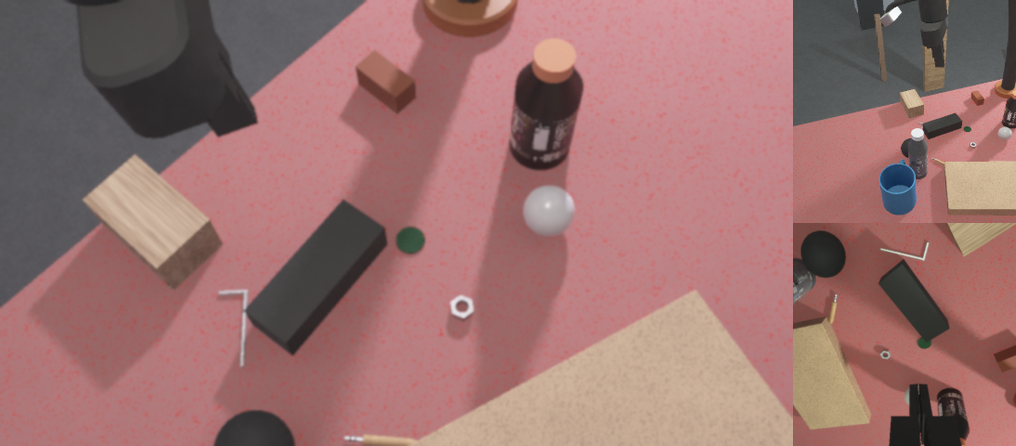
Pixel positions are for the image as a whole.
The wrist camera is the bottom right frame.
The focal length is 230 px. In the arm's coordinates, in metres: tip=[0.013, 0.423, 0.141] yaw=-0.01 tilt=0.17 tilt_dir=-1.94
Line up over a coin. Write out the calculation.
Coin: at (924, 344)
Where the gripper would land: (918, 297)
Error right in the image ≈ 0.013 m
Error up in the image ≈ -0.096 m
Image right, in the arm's axes = (cos(yaw), sin(yaw)) = (cos(-0.01), sin(-0.01)) = (1.000, -0.010)
Image up, in the arm's axes = (-sin(yaw), cos(yaw)) = (0.010, 1.000)
Move = error right · image right + error up · image up = 0.013 · (1.000, -0.010) + (-0.096) · (0.010, 1.000) = (0.012, -0.096) m
New position = tip + move = (0.013, 0.423) + (0.012, -0.096) = (0.025, 0.327) m
Distance to move = √(0.012² + (-0.096)²) = 0.097 m
Lined up to begin with (within 0.02 m)? 0.097 ≥ 0.02, so no
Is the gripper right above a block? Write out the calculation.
Block: at (914, 301)
Where the gripper would land: (918, 297)
Error right in the image ≈ -0.006 m
Error up in the image ≈ -0.006 m
Image right, in the arm's axes = (cos(yaw), sin(yaw)) = (cos(-0.01), sin(-0.01)) = (1.000, -0.010)
Image up, in the arm's axes = (-sin(yaw), cos(yaw)) = (0.010, 1.000)
Move = error right · image right + error up · image up = -0.006 · (1.000, -0.010) + (-0.006) · (0.010, 1.000) = (-0.006, -0.006) m
New position = tip + move = (0.013, 0.423) + (-0.006, -0.006) = (0.007, 0.417) m
Distance to move = √((-0.006)² + (-0.006)²) = 0.008 m
Lined up (within 0.02 m)? 0.008 < 0.02, so yes
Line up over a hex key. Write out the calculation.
Hex key: at (907, 254)
Where the gripper would land: (918, 297)
Error right in the image ≈ -0.018 m
Error up in the image ≈ 0.051 m
Image right, in the arm's axes = (cos(yaw), sin(yaw)) = (cos(-0.01), sin(-0.01)) = (1.000, -0.010)
Image up, in the arm's axes = (-sin(yaw), cos(yaw)) = (0.010, 1.000)
Move = error right · image right + error up · image up = -0.018 · (1.000, -0.010) + 0.051 · (0.010, 1.000) = (-0.017, 0.051) m
New position = tip + move = (0.013, 0.423) + (-0.017, 0.051) = (-0.004, 0.474) m
Distance to move = √((-0.017)² + 0.051²) = 0.054 m
Lined up to begin with (within 0.02 m)? 0.054 ≥ 0.02, so no
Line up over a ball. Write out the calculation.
Ball: at (822, 254)
Where the gripper would land: (918, 297)
Error right in the image ≈ -0.118 m
Error up in the image ≈ 0.061 m
Image right, in the arm's axes = (cos(yaw), sin(yaw)) = (cos(-0.01), sin(-0.01)) = (1.000, -0.010)
Image up, in the arm's axes = (-sin(yaw), cos(yaw)) = (0.010, 1.000)
Move = error right · image right + error up · image up = -0.118 · (1.000, -0.010) + 0.061 · (0.010, 1.000) = (-0.117, 0.062) m
New position = tip + move = (0.013, 0.423) + (-0.117, 0.062) = (-0.104, 0.485) m
Distance to move = √((-0.117)² + 0.062²) = 0.132 m
Lined up to begin with (within 0.02 m)? 0.132 ≥ 0.02, so no
